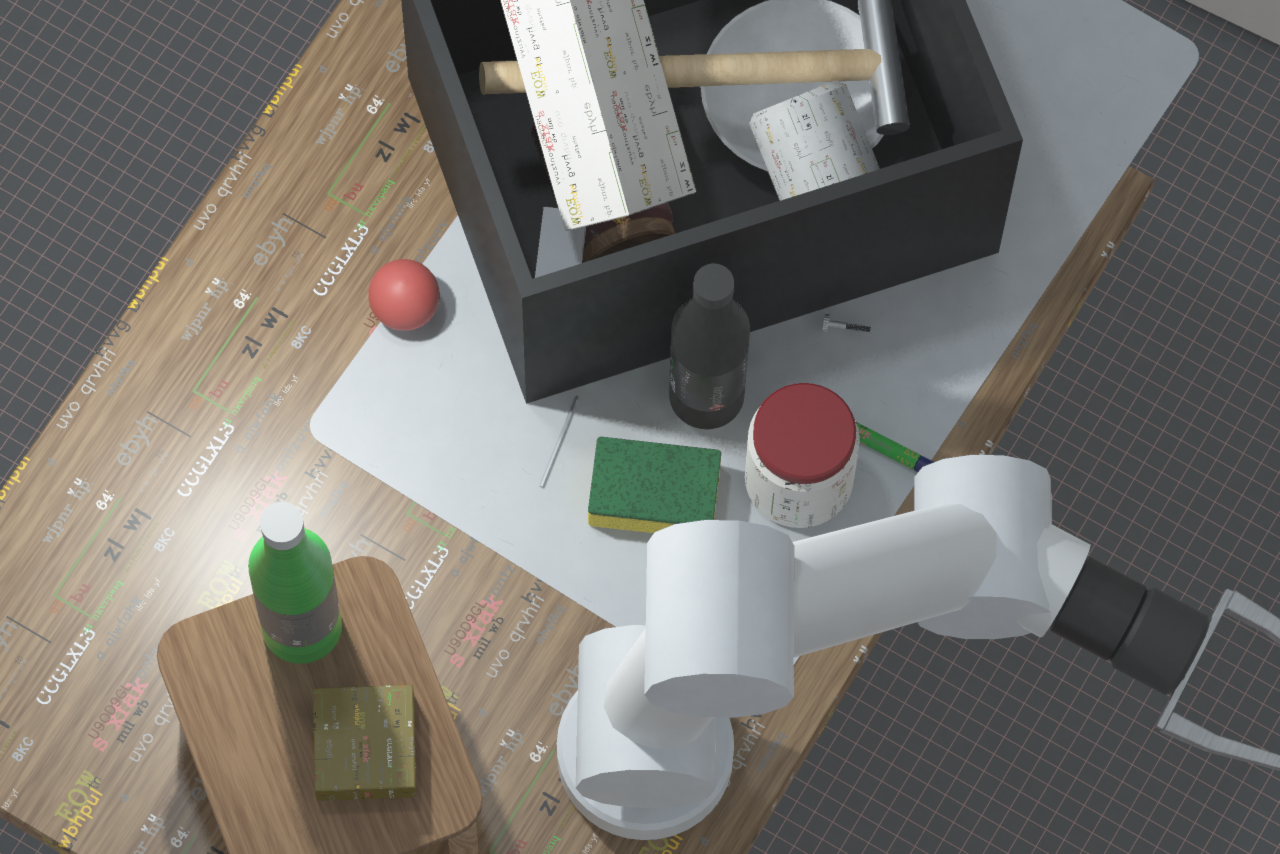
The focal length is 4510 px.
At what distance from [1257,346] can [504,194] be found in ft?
3.491

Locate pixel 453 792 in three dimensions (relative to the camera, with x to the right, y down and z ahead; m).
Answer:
(-0.137, 0.269, 3.313)

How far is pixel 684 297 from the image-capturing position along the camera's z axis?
3.470 m

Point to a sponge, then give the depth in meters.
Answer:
[651, 485], 3.504 meters

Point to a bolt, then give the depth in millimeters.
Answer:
[842,325], 3580 millimeters

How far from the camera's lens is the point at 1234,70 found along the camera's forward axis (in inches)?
177.65

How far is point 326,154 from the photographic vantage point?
3.640 meters

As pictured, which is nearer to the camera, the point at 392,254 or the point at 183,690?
the point at 183,690

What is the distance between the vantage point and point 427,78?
11.555ft

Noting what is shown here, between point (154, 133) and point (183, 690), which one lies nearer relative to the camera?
point (183, 690)

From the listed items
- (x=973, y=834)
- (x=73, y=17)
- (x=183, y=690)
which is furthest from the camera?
(x=73, y=17)

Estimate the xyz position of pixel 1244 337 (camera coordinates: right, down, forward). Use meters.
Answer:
(0.592, -0.088, 4.411)

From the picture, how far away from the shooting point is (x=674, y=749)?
331.2 cm

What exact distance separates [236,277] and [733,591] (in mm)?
673

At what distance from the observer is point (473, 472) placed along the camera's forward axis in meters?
3.544

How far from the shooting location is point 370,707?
3.307 metres

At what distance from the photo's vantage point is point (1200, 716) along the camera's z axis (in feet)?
14.019

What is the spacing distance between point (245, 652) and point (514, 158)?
51.6 cm

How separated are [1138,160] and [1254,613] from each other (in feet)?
3.835
